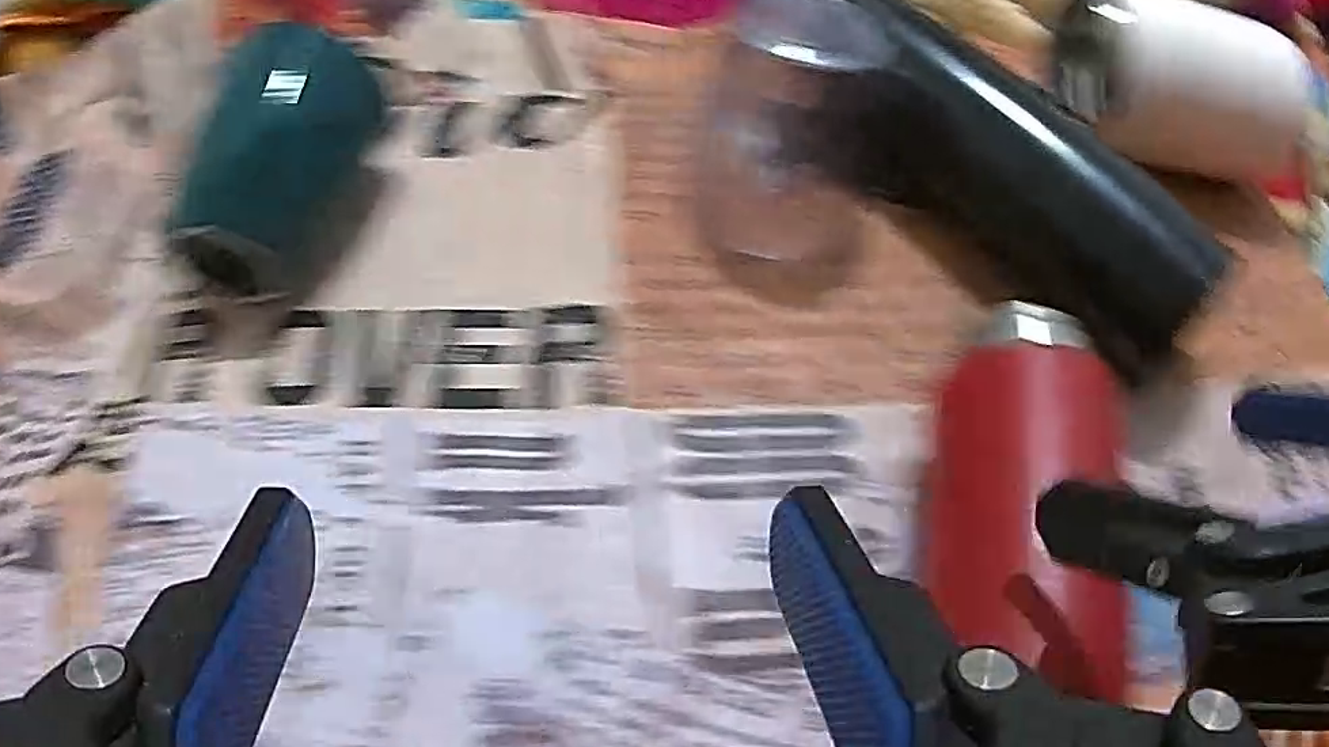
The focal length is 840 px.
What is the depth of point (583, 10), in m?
0.549
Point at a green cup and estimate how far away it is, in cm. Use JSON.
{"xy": [273, 184], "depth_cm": 26.6}
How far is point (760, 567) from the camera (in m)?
0.221
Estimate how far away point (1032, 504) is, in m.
0.171
